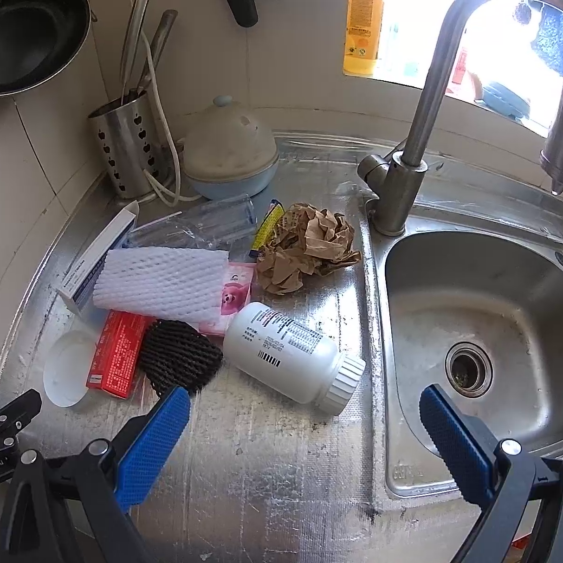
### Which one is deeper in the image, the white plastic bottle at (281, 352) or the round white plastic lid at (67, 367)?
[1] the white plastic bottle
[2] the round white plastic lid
2

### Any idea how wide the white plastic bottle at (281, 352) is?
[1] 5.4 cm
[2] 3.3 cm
1

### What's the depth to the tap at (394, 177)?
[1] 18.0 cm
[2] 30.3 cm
2

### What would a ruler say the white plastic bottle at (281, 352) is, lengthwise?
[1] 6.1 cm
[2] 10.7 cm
2

